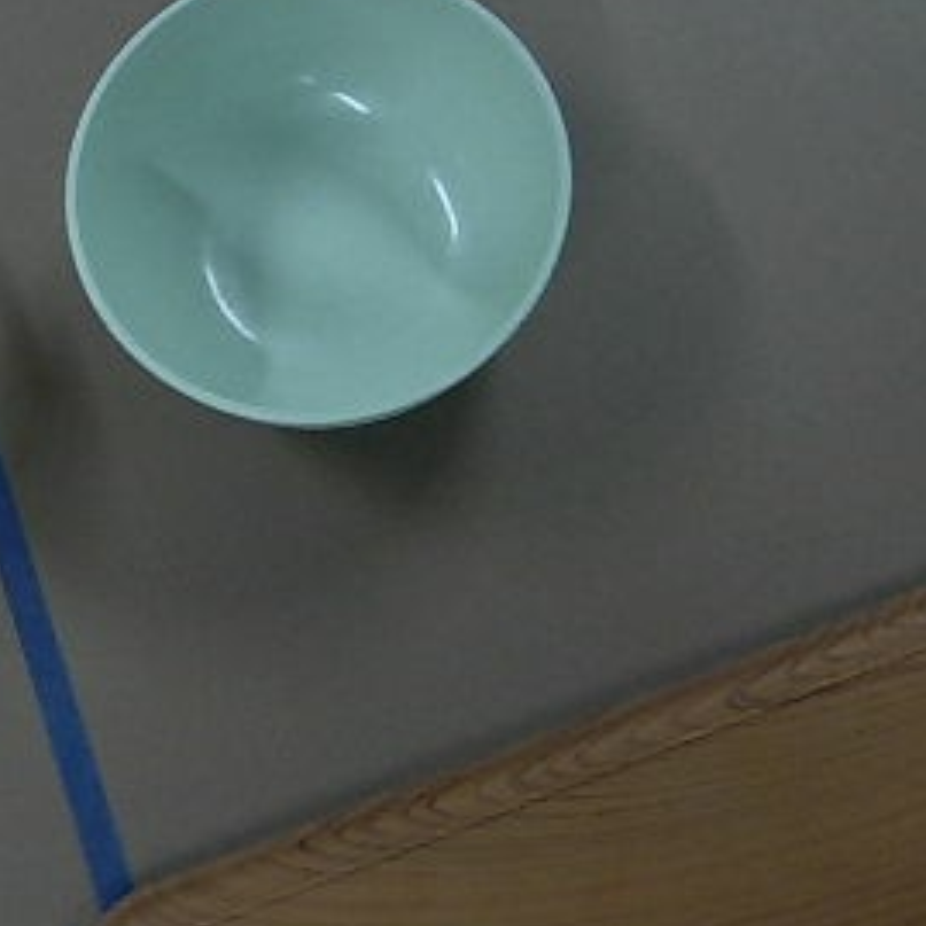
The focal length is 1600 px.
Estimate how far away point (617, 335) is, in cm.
45.9
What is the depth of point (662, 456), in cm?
44.5
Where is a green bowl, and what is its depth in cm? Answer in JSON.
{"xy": [321, 163], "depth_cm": 47.7}
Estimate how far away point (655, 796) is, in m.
0.401
